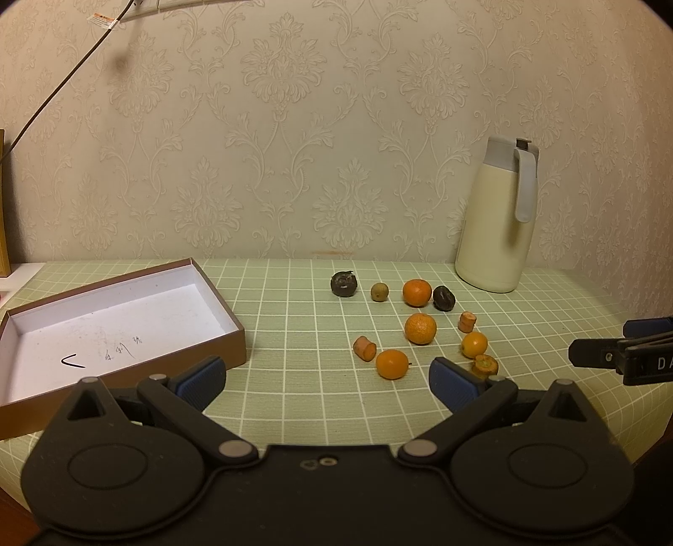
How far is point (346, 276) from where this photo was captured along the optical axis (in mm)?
459

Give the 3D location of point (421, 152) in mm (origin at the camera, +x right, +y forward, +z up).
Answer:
(167, 514, 241)

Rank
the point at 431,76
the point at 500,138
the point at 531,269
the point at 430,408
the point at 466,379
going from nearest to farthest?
the point at 466,379 → the point at 430,408 → the point at 500,138 → the point at 431,76 → the point at 531,269

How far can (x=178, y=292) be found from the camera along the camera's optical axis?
0.434 metres

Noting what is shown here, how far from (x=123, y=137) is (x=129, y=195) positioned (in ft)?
0.376

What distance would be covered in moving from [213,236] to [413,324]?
0.392m

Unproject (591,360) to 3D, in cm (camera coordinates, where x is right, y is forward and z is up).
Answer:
(16.9, 14.3, -4.9)

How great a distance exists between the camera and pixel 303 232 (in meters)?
0.565

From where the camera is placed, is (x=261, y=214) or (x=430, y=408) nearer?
(x=430, y=408)

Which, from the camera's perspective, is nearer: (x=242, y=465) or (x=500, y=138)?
(x=242, y=465)

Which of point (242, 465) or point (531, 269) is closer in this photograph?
point (242, 465)

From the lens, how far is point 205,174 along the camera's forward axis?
1.624 ft

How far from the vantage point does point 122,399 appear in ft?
0.254

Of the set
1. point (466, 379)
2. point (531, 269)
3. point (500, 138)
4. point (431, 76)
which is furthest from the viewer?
point (531, 269)

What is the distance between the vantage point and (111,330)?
336 mm

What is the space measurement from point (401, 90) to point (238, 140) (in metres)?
0.296

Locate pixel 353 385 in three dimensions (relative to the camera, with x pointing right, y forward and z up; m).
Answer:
(0.025, 0.305, -0.102)

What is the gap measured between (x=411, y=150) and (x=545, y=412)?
0.533 m

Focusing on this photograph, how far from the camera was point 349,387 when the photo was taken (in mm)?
303

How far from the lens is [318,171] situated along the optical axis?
0.517m

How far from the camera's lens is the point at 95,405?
0.235 ft

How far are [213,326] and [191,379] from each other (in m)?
0.286

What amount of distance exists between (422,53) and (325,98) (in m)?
0.203
